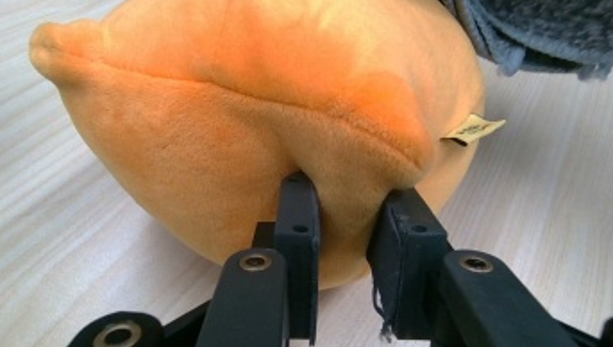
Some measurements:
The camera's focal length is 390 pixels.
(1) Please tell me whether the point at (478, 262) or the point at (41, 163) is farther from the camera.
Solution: point at (41, 163)
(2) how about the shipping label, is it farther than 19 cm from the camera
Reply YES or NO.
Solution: can't see any shipping label
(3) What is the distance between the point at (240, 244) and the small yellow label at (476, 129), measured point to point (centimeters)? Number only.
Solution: 7.5
